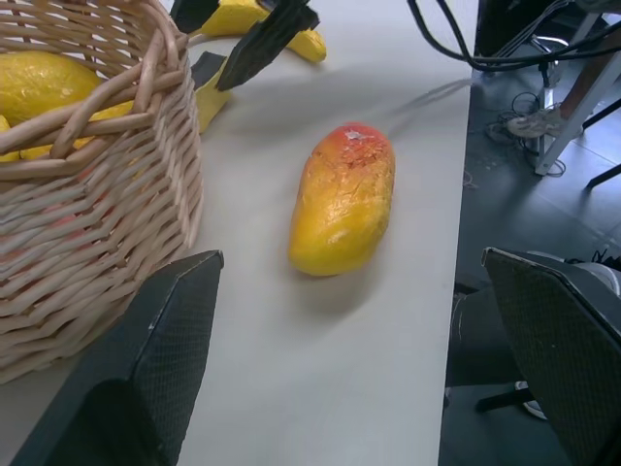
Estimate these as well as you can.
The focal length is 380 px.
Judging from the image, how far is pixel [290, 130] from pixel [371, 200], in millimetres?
Around 140 mm, point to point.

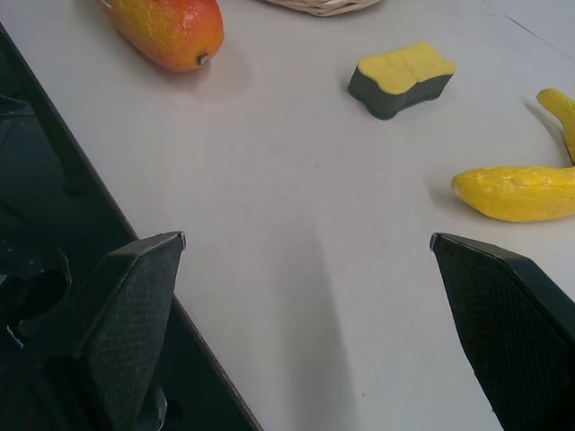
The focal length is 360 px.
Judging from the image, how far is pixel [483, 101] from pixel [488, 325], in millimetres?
Around 255 mm, point to point.

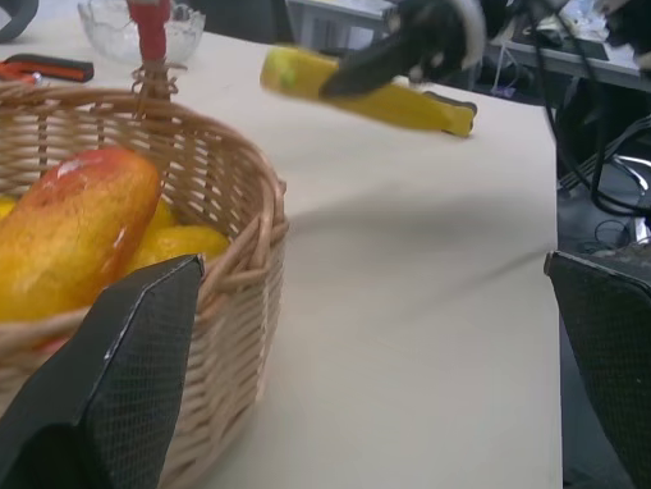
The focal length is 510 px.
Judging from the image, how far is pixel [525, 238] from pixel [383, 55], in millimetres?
Around 193 mm, point to point.

